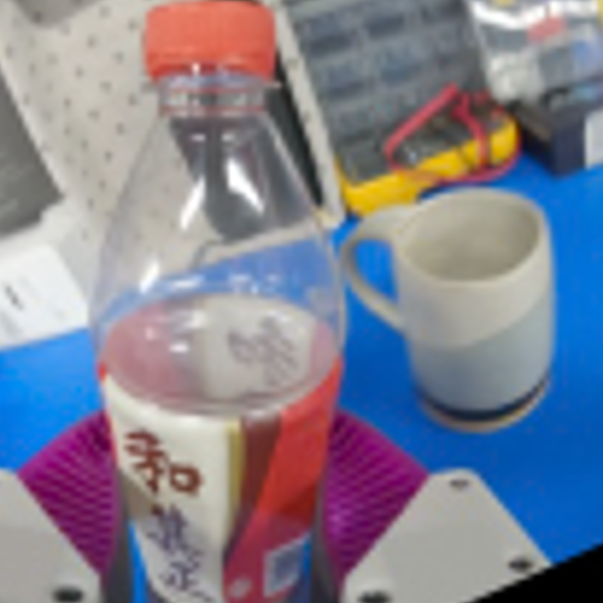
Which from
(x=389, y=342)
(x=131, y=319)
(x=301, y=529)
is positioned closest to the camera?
(x=131, y=319)

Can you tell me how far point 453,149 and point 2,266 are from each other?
0.428 m

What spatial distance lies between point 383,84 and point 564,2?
21.3 centimetres

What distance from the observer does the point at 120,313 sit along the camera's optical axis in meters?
0.093

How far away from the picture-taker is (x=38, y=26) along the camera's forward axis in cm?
40.0

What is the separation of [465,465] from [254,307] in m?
0.202

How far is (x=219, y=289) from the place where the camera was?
0.294 ft

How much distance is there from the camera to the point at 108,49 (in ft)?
1.398

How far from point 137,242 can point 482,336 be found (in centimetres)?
16.6

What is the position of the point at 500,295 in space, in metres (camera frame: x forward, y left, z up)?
(0.201, -0.082, -0.001)

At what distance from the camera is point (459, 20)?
444 millimetres

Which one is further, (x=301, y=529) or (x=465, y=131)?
(x=465, y=131)

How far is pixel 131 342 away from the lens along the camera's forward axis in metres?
0.093

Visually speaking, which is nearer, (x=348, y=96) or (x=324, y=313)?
(x=324, y=313)

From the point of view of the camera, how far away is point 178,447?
0.098 meters

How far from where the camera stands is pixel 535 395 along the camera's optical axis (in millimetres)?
248

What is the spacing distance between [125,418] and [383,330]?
26.6 cm

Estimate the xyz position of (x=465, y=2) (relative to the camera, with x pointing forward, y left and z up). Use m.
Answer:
(0.397, -0.163, 0.262)

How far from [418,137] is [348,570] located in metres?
0.433

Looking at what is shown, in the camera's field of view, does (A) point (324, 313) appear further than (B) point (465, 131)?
No

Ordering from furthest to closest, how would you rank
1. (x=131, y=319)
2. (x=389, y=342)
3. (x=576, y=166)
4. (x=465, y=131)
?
1. (x=465, y=131)
2. (x=576, y=166)
3. (x=389, y=342)
4. (x=131, y=319)

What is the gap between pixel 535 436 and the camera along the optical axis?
0.244 meters

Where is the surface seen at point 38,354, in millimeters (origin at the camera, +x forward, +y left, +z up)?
(449, 250, -61)
